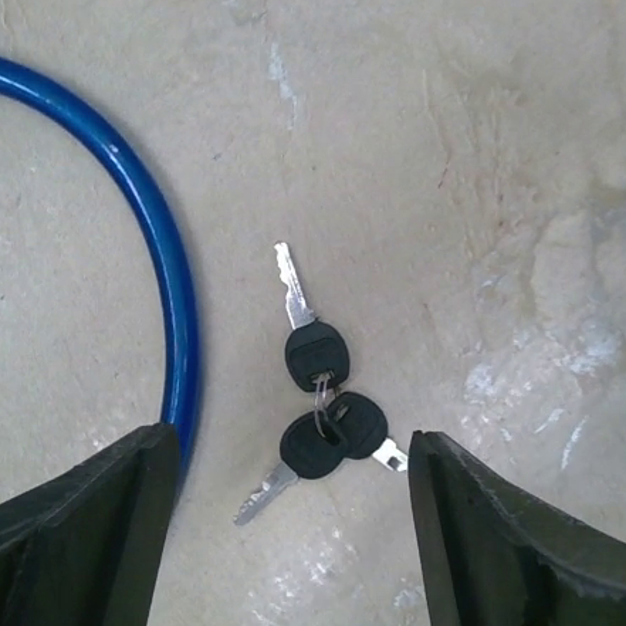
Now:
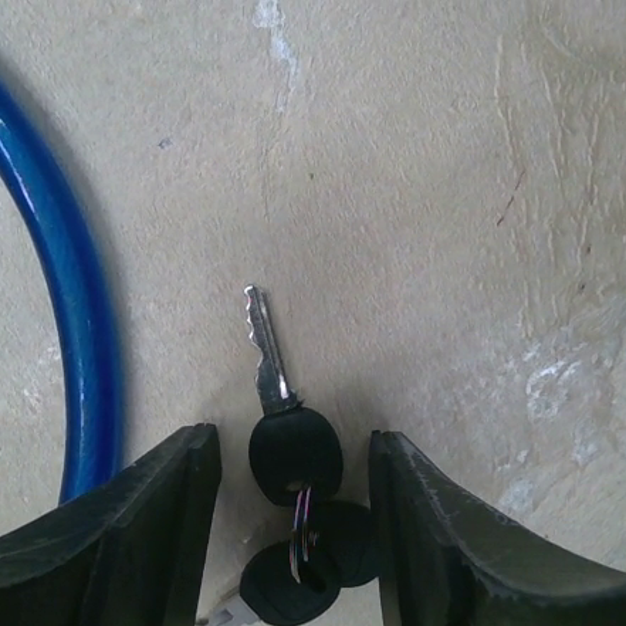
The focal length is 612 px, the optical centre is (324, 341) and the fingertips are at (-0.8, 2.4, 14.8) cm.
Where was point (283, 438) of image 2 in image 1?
[310, 342]
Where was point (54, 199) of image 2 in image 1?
[152, 196]
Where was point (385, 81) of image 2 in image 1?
[354, 104]
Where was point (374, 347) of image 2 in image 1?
[366, 277]
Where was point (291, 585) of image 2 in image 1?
[317, 441]
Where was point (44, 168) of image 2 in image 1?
[145, 179]
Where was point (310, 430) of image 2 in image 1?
[327, 336]
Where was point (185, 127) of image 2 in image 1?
[229, 145]
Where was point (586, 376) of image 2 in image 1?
[514, 284]
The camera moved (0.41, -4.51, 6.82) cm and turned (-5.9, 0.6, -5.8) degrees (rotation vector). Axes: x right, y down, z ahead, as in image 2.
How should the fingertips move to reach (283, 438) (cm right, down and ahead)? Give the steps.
Match in image 1: (310, 342)
Lens distortion: small
With the camera's turn undone = (310, 342) rotated by (5.9, -0.6, 5.8) degrees = (307, 277)
Disparity in y = 277 − 438 = -161 px
Pixels from centre = 277 − 341 = -64 px
Depth = (focal length × move down − pixels from centre × move ahead) ÷ disparity = (612 × (-4.51) − (-64) × 6.82) ÷ (-161) = (-2760.12 − (-436.48)) ÷ (-161) = -2323.64 ÷ (-161) = 14.4 cm
Right of the camera = (x − centre x) × depth ÷ focal length = (283 − 324) × 14.4 ÷ 612 = -1.0 cm
Down from the camera = (y − centre y) × depth ÷ focal length = (438 − 341) × 14.4 ÷ 612 = 2.3 cm
Offset = (right, down, depth) − fingertips = (-1.0, 2.3, 14.4) − (-0.8, 2.4, 14.8) = (-0.2, -0.1, -0.4) cm
Is that point where the fingertips would close? yes
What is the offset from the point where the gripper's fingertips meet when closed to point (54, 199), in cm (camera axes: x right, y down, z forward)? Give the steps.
Match in image 1: (152, 196)
Lens distortion: small
With the camera's turn undone = (152, 196) rotated by (5.9, -0.6, 5.8) degrees = (159, 109)
Disparity in x = 159 − 54 = 105 px
Pixels from centre = 159 − 324 = -165 px
Depth = (focal length × move right − pixels from centre × move ahead) ÷ disparity = (612 × 0.41 − (-165) × 6.82) ÷ 105 = (250.92 − (-1125.3)) ÷ 105 = 1376.22 ÷ 105 = 13.1 cm
Right of the camera = (x − centre x) × depth ÷ focal length = (54 − 324) × 13.1 ÷ 612 = -5.8 cm
Down from the camera = (y − centre y) × depth ÷ focal length = (199 − 341) × 13.1 ÷ 612 = -3.0 cm
Offset = (right, down, depth) − fingertips = (-5.8, -3.0, 13.1) − (-0.8, 2.4, 14.8) = (-5.0, -5.4, -1.7) cm
Is that point where the fingertips would close? no
